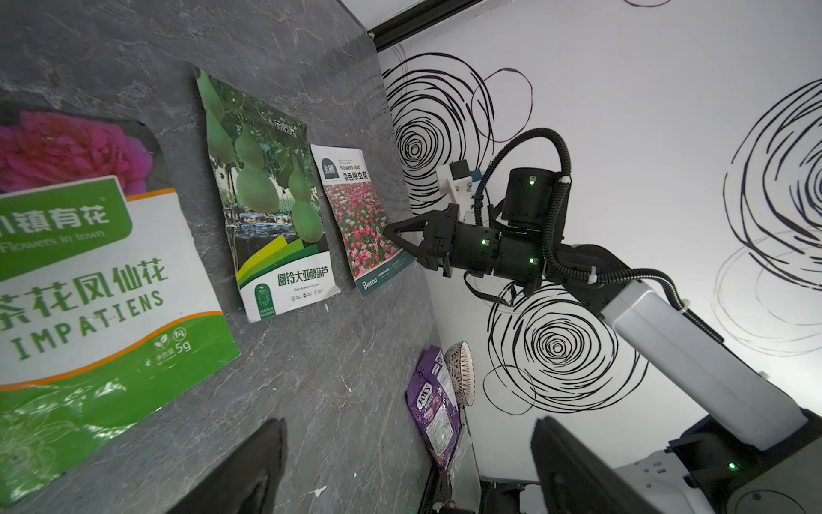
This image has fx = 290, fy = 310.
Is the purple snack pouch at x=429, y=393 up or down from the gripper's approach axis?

down

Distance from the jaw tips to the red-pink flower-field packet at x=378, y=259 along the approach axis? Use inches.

11.4 in

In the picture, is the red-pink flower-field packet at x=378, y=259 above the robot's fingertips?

yes

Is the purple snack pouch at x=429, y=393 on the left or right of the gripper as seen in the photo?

right

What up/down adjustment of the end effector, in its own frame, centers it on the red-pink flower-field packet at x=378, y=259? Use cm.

down 8.9 cm

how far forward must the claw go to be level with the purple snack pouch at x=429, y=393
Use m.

0.264 m

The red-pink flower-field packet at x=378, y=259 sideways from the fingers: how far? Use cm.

left 4.0 cm

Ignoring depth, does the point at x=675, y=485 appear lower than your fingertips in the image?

yes

